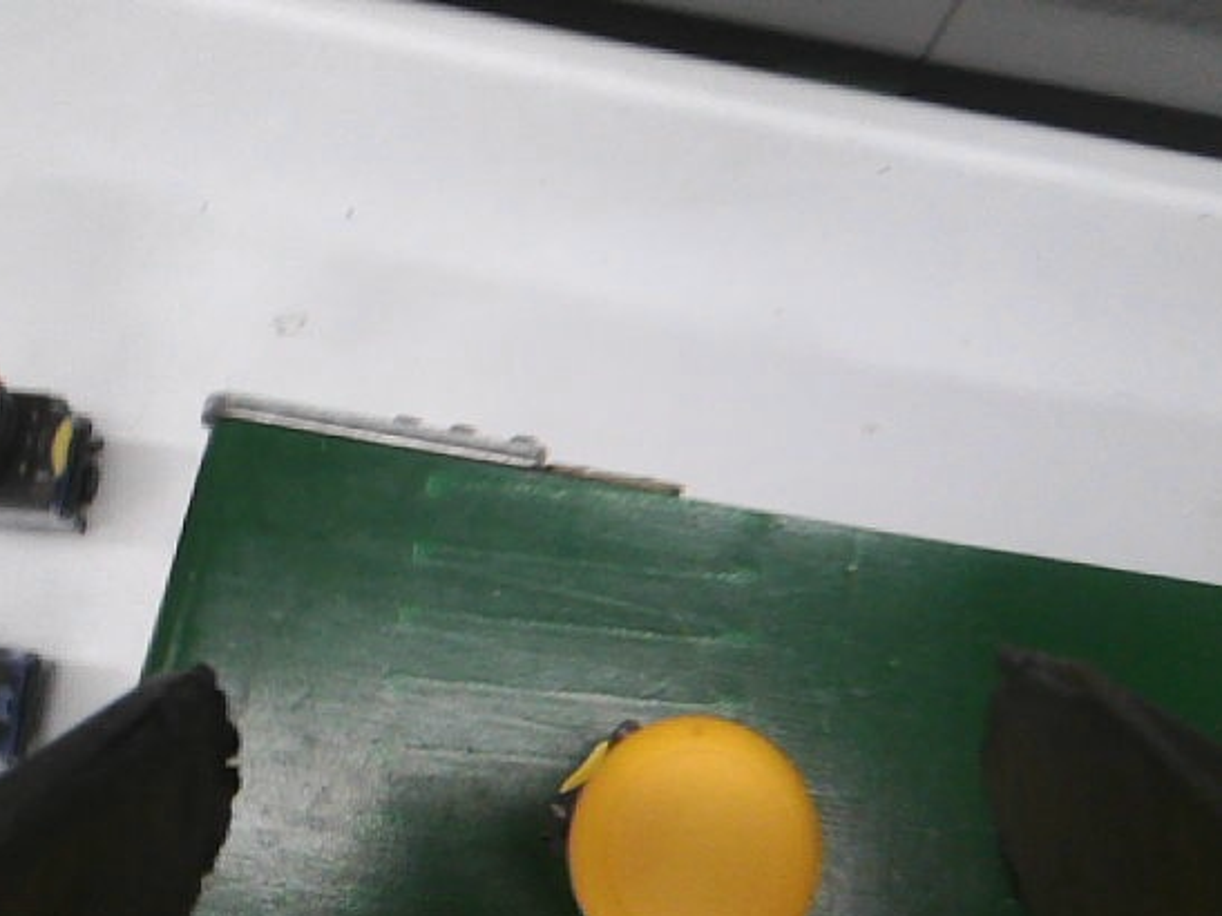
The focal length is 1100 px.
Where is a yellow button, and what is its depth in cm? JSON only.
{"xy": [695, 850], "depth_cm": 15.8}
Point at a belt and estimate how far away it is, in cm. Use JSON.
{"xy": [454, 606], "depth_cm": 24.3}
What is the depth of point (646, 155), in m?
0.356
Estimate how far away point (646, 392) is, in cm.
33.3
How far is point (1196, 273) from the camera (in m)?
0.360
